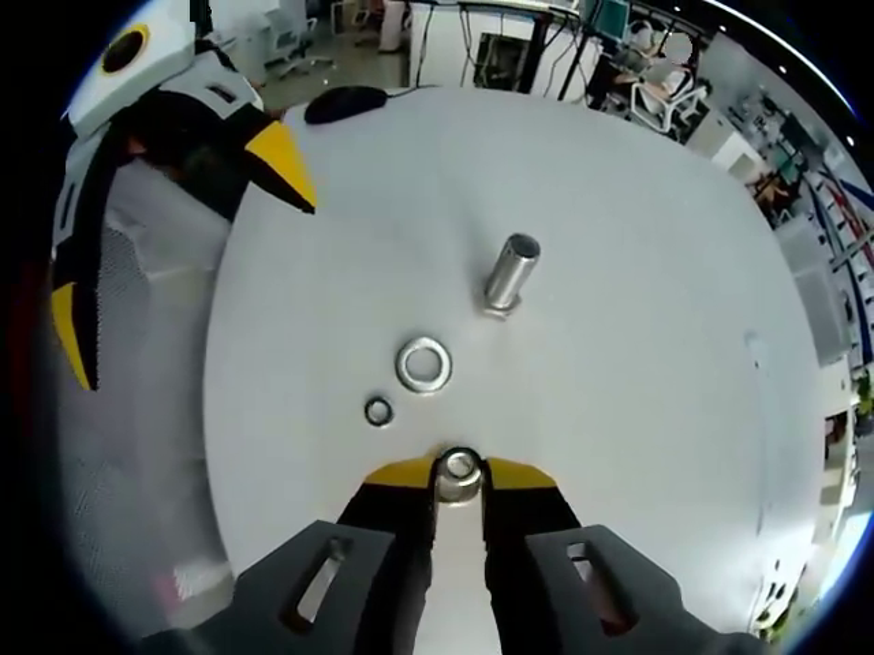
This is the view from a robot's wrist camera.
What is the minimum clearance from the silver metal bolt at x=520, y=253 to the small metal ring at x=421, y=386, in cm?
Around 3.6 centimeters.

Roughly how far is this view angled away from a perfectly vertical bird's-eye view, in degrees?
Around 21°.

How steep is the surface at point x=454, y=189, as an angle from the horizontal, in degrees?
Around 0°.

